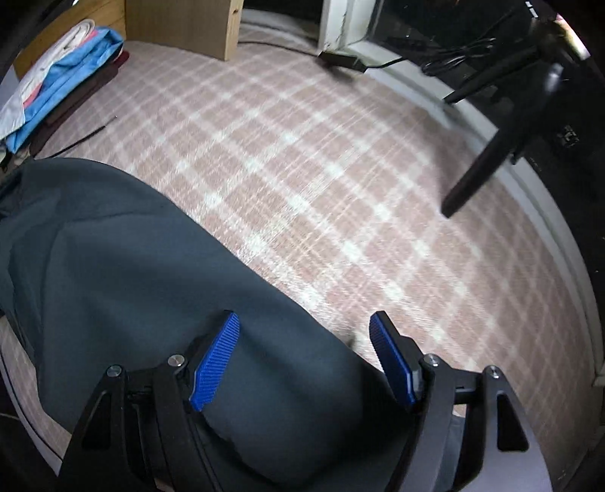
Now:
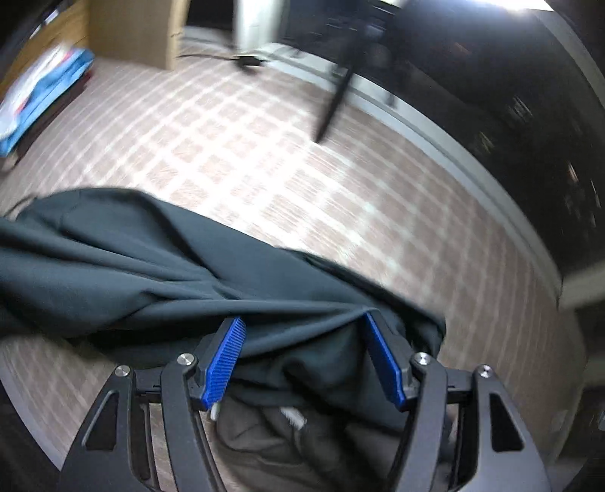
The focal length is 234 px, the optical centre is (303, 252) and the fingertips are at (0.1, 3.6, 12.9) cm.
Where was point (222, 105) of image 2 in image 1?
[307, 124]
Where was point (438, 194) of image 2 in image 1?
[544, 289]
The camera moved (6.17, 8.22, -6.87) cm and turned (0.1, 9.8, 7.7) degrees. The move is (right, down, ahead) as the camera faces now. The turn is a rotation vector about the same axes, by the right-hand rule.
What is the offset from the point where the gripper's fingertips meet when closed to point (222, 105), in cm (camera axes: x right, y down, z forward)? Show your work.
In image 1: (307, 124)
Lens distortion: too large to triangulate
Depth by eye ≈ 23.9 cm
Right of the camera ≈ -10.1 cm
Down from the camera ≈ -18.4 cm
From the fingertips = (right, down, depth) - fingertips = (-10.1, -18.4, 23.9) - (0.1, 3.6, 12.9) = (-10.2, -22.0, 11.0) cm
Between the fingers? no
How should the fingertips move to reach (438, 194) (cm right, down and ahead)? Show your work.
In image 1: (544, 289)
Lens distortion: too large to triangulate
Depth by eye ≈ 25.8 cm
Right of the camera ≈ 17.4 cm
Down from the camera ≈ -7.4 cm
From the fingertips = (right, down, depth) - fingertips = (17.4, -7.4, 25.8) - (0.1, 3.6, 12.9) = (17.3, -11.0, 12.9) cm
Between the fingers? no
